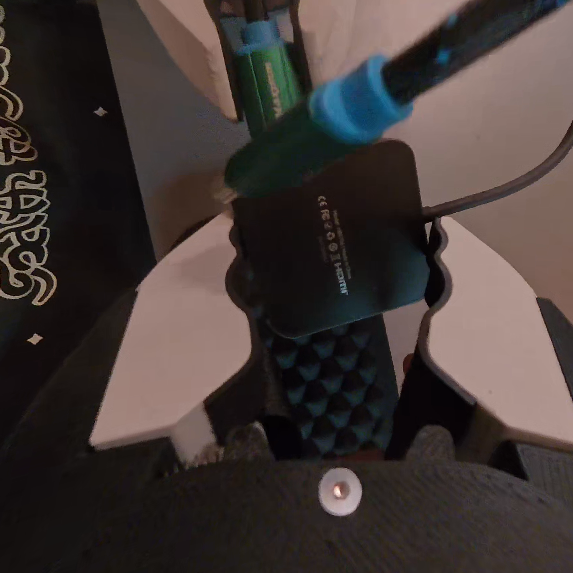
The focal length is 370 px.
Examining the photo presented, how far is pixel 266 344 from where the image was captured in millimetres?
223

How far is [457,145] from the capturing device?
22.8cm

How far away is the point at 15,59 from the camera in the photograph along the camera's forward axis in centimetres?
24.9

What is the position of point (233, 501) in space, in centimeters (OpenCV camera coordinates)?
(-0.6, 2.8, 5.5)

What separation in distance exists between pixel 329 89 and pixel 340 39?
0.169 feet

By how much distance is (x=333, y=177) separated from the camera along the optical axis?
0.367 ft

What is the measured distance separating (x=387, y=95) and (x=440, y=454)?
5.6 cm

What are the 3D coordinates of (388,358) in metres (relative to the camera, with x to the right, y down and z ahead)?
(0.067, 0.043, 0.231)

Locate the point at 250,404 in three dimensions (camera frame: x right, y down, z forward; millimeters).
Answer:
(-6, 22, 79)

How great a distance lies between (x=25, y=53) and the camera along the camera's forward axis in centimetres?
25.0

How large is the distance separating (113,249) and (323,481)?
26.6cm

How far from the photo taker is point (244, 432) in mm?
66

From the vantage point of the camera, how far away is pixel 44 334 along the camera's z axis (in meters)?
0.267

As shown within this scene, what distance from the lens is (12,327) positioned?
25.0 cm

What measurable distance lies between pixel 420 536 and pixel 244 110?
4.32 inches

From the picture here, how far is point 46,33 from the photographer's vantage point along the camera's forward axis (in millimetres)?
251
